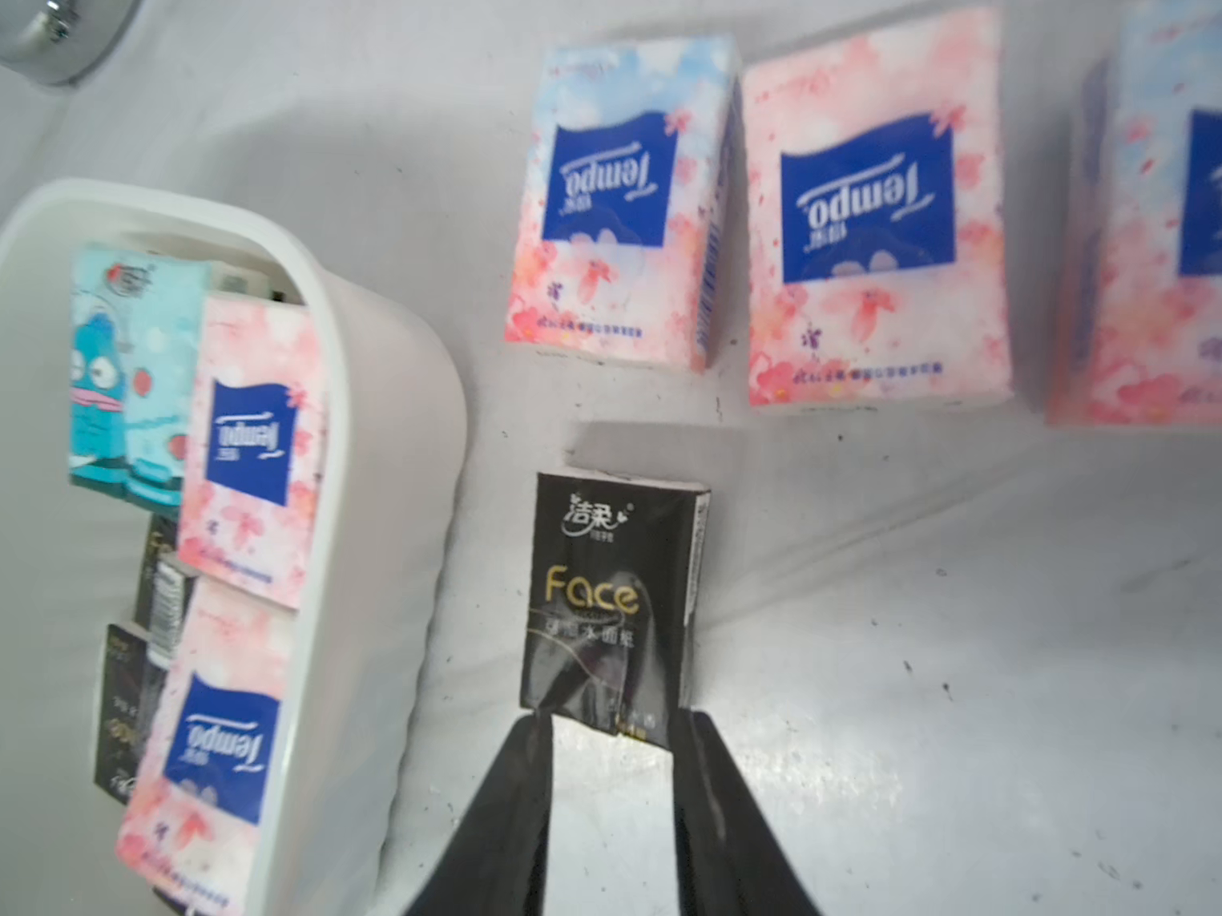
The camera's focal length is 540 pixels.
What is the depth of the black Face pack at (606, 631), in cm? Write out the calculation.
Real span ≈ 6.1 cm
Opposite edges: (595, 728), (625, 478)
Apparent span = sqrt((625 - 595)^2 + (728 - 478)^2) = 252 px
Distance from the camera = focal length * real span / apparent span = 540 * 6.1 / 252 = 13.1 cm
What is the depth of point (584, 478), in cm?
14.3
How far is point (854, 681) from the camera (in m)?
0.139
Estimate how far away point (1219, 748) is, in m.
0.114
